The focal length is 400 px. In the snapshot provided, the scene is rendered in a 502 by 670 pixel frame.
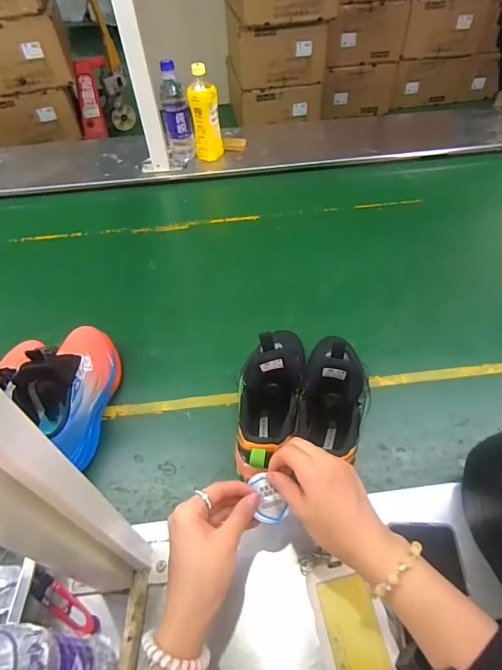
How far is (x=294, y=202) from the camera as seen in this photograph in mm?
1002

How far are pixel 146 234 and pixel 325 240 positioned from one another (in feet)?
1.309

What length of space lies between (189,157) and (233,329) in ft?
1.975

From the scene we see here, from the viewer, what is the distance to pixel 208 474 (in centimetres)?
55.4

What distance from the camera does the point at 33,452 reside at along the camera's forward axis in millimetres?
236

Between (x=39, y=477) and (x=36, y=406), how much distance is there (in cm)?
34.9

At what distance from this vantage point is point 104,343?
64.0cm

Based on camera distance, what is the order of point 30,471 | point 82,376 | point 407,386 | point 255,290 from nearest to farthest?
point 30,471
point 82,376
point 407,386
point 255,290

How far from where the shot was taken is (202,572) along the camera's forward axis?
1.123 feet

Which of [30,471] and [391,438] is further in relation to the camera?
[391,438]

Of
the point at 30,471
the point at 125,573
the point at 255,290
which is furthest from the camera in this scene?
the point at 255,290

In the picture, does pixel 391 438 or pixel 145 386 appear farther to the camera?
pixel 145 386

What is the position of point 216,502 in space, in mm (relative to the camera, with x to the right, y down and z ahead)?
(-32, 156, 386)

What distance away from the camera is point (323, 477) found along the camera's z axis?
364mm

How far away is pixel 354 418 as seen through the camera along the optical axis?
0.490 meters

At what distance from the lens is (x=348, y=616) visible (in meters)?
0.417

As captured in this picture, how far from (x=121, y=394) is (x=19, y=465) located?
41.3 centimetres

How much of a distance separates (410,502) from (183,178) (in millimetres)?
939

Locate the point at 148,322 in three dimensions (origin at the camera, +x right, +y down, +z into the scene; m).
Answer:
(-0.185, -0.025, 0.729)

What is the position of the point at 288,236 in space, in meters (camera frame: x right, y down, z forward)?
(0.081, -0.213, 0.849)

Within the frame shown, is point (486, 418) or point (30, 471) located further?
point (486, 418)

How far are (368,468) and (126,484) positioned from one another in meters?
0.321

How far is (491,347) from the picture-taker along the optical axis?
662mm
